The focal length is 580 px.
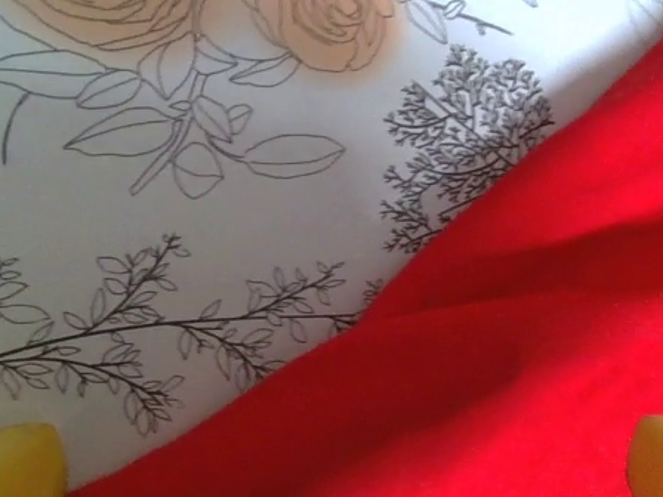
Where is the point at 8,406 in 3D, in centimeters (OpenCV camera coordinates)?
(-5.2, 2.5, 9.3)

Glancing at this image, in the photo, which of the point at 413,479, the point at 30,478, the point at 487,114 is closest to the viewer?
the point at 30,478

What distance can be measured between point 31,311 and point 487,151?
0.318 ft

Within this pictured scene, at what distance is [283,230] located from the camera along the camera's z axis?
0.362 feet

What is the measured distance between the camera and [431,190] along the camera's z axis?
0.124 meters

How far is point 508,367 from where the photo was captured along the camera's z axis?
0.114 meters

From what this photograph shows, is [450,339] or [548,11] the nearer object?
[450,339]

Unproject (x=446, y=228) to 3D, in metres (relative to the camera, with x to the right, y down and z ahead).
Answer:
(0.025, -0.004, 0.125)

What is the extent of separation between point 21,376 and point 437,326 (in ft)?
0.245

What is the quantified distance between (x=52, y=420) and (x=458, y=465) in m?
0.074

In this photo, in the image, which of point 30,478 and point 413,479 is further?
point 413,479

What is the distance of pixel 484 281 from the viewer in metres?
0.123

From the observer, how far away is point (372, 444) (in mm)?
105

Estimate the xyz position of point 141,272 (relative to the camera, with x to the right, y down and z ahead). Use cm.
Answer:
(-3.3, 0.4, 10.0)

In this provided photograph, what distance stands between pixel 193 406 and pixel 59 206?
0.138 ft

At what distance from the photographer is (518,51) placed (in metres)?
0.132

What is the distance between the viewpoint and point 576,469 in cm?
13.9

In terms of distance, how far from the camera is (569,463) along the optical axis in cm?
13.7

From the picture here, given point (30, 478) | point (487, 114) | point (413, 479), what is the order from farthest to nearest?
point (487, 114) → point (413, 479) → point (30, 478)

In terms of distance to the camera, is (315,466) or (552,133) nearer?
(315,466)

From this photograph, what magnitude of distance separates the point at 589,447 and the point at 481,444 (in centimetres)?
4.3

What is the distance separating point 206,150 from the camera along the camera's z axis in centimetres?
10.3

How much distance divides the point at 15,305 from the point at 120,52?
4.5 centimetres
